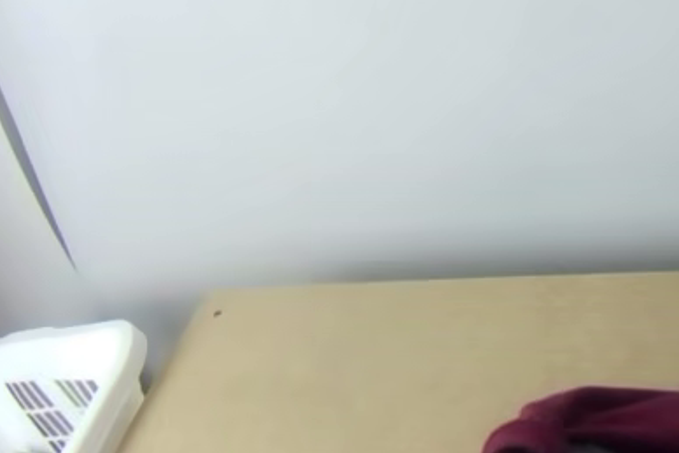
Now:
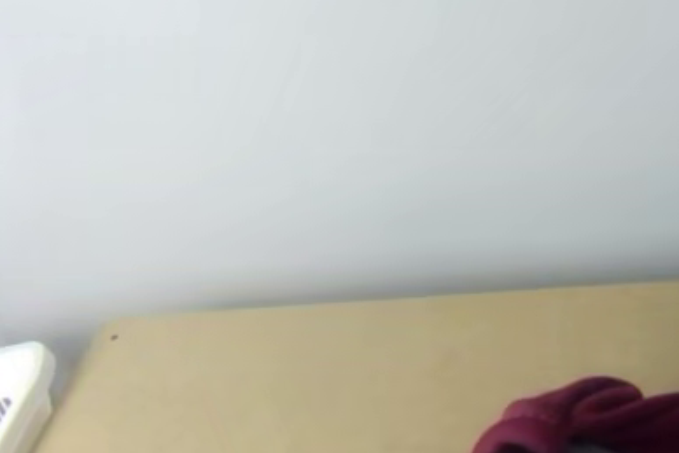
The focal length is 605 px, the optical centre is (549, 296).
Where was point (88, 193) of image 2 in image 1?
[185, 148]
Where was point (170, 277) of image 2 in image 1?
[281, 239]
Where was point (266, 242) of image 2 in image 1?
[396, 201]
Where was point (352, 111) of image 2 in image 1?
[503, 52]
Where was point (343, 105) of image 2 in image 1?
[493, 46]
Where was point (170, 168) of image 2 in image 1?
[282, 119]
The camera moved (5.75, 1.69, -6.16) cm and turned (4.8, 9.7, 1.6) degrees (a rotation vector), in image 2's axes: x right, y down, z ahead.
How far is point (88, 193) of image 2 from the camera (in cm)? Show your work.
Same point in image 1: (185, 148)
Lens distortion: too large to triangulate
Estimated depth ~ 48.3 cm
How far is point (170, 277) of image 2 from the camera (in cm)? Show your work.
Same point in image 1: (281, 239)
Lens distortion: too large to triangulate
Estimated depth ~ 54.4 cm
